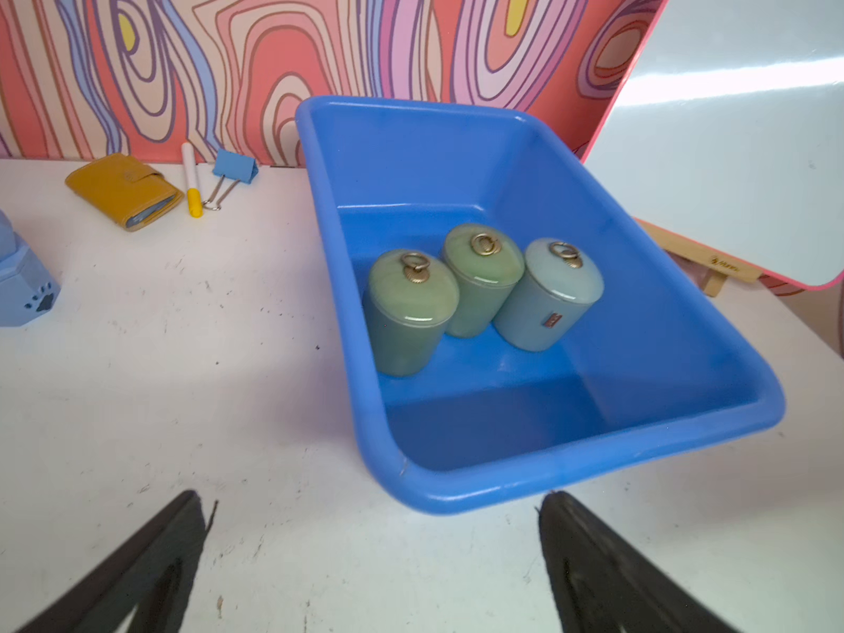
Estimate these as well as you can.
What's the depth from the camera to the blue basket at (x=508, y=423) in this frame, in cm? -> The camera is 33.5cm from the blue basket at (x=508, y=423).
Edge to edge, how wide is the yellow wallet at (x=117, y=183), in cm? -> About 10.3cm across.
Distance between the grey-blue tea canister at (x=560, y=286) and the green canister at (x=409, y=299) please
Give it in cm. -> Somewhere around 14.8cm.
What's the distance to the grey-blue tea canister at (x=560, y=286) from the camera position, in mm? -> Looks like 323mm.
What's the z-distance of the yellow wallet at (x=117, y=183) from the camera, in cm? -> Maybe 40.6cm.
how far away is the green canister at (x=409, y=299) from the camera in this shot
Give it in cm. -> It's about 28.2cm away.
